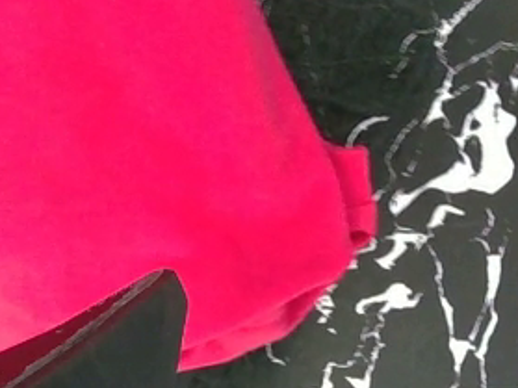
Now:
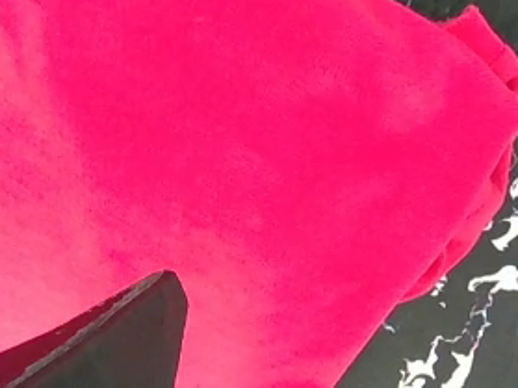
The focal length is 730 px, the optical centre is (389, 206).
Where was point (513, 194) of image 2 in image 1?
[394, 211]
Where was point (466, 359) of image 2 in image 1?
[363, 382]
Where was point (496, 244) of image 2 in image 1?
[381, 263]
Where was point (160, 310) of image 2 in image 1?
on the gripper
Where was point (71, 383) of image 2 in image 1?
on the gripper
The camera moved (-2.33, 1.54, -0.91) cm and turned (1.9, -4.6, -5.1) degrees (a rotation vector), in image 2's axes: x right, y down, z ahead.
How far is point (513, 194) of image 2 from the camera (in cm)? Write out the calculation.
Match in image 1: (394, 211)
Lens distortion: small
Without the rotation = (394, 211) rotated by (-1.9, 4.6, 5.1) degrees = (451, 238)
Parallax in x = 451 - 513 = -62 px
Pixels from centre = 451 - 389 = 62 px
Depth = (focal length * move right - pixels from centre * move ahead) / parallax = (730 * (-2.33) - 62 * (-0.91)) / (-62) = (-1700.9 - (-56.42)) / (-62) = -1644.48 / (-62) = 26.5 cm
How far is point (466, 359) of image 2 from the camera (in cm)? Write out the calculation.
Match in image 1: (363, 382)
Lens distortion: small
Without the rotation = (363, 382) rotated by (-1.9, 4.6, 5.1) degrees = (405, 407)
Parallax in x = 405 - 466 = -61 px
Pixels from centre = 405 - 389 = 16 px
Depth = (focal length * move right - pixels from centre * move ahead) / parallax = (730 * (-2.33) - 16 * (-0.91)) / (-61) = (-1700.9 - (-14.56)) / (-61) = -1686.34 / (-61) = 27.6 cm
